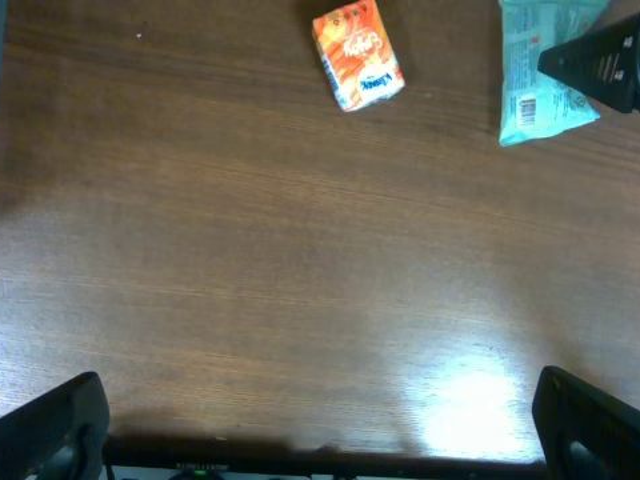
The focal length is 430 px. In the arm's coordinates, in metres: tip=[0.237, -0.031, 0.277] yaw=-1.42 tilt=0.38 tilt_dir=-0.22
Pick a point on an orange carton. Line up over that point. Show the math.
Orange carton: pixel (351, 35)
Where the gripper would land: (274, 245)
Error right in the picture ≈ 0.058 m
Error up in the picture ≈ 0.170 m
Picture right, in the arm's axes = (cos(yaw), sin(yaw)) = (cos(-1.42), sin(-1.42)) = (0.150, -0.989)
Picture up, in the arm's axes = (-sin(yaw), cos(yaw)) = (0.989, 0.150)
Move = error right · picture right + error up · picture up = 0.058 · (0.150, -0.989) + 0.170 · (0.989, 0.150) = (0.177, -0.032) m
Target = tip + move = (0.237, -0.031) + (0.177, -0.032) = (0.414, -0.063) m
Distance to move = √(0.177² + (-0.032)²) = 0.180 m
Already lined up (within 0.02 m)? 0.180 ≥ 0.02, so no
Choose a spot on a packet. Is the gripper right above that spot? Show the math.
Packet: pixel (546, 108)
Where the gripper would land: (274, 245)
Error right in the picture ≈ 0.228 m
Error up in the picture ≈ 0.120 m
Picture right, in the arm's axes = (cos(yaw), sin(yaw)) = (cos(-1.42), sin(-1.42)) = (0.150, -0.989)
Picture up, in the arm's axes = (-sin(yaw), cos(yaw)) = (0.989, 0.150)
Move = error right · picture right + error up · picture up = 0.228 · (0.150, -0.989) + 0.120 · (0.989, 0.150) = (0.153, -0.207) m
Target = tip + move = (0.237, -0.031) + (0.153, -0.207) = (0.390, -0.238) m
Distance to move = √(0.153² + (-0.207)²) = 0.257 m
Lined up (within 0.02 m)? 0.257 ≥ 0.02, so no
